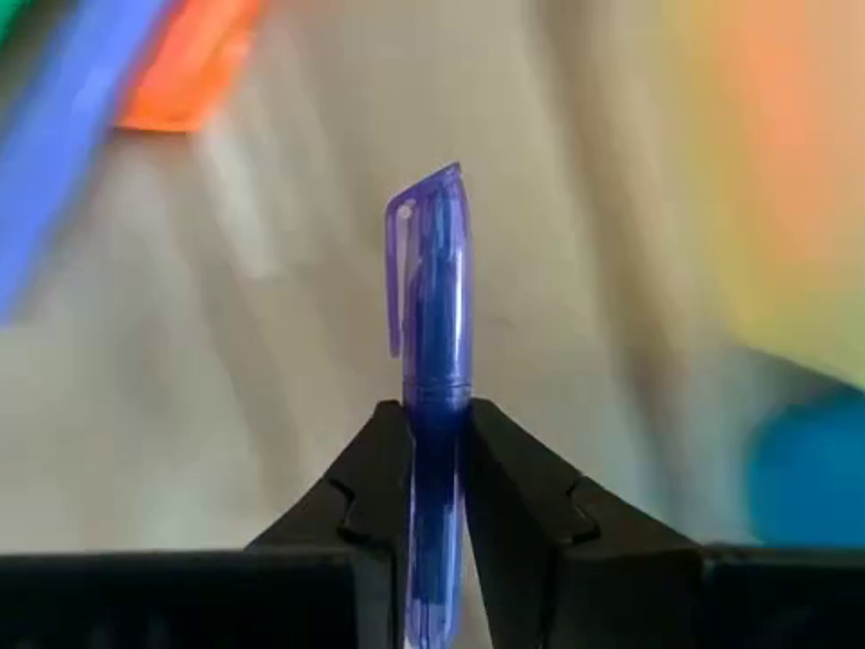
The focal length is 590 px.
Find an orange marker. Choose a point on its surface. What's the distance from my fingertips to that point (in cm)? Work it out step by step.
Where the fingertips would meet: at (431, 427), depth ≈ 10.9 cm
Orange marker: at (190, 74), depth ≈ 12.2 cm
Forward = object depth − fingertip depth = 12.2 − 10.9 = 1.3 cm
Right of the fingertips ≈ -4.9 cm
Down from the fingertips ≈ -7.1 cm
Straight-line distance = √(forward² + right² + down²) = √(1.3² + (-4.9)² + (-7.1)²) = 8.7 cm
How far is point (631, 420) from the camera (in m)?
0.16
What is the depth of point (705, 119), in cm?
15.1
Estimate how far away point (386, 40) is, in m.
0.14
